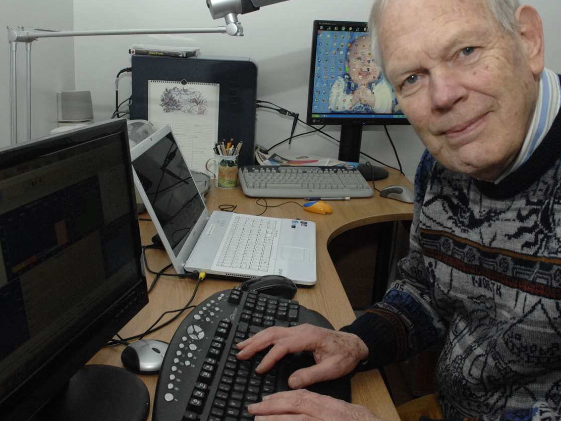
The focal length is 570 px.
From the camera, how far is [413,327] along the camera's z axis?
42.8 inches

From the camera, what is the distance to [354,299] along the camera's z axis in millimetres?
2432

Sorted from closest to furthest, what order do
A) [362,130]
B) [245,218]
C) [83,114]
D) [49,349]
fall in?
[49,349] → [245,218] → [83,114] → [362,130]

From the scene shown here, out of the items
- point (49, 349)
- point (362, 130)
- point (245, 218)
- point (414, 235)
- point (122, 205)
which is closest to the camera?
point (49, 349)

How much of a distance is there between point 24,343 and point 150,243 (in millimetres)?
744

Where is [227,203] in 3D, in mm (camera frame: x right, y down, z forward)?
(-158, -20, 1703)

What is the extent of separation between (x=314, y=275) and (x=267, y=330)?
36cm

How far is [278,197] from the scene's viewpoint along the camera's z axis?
1804 mm

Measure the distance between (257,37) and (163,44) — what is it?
35 cm

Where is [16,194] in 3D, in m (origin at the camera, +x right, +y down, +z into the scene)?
(-0.29, -0.02, 0.62)

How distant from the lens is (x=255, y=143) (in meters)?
2.21

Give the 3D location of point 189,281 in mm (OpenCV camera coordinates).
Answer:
(-194, 152, 1222)

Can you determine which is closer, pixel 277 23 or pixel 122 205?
pixel 122 205

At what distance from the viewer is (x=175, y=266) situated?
122 centimetres

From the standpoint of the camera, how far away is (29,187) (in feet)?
2.11

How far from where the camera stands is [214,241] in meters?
1.35

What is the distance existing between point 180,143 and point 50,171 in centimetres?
125

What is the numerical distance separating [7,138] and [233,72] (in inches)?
29.0

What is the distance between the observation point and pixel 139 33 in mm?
1251

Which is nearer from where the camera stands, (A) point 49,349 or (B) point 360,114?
(A) point 49,349

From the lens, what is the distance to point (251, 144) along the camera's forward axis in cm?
199

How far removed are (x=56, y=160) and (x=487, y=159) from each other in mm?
600

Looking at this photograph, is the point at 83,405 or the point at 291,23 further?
the point at 291,23
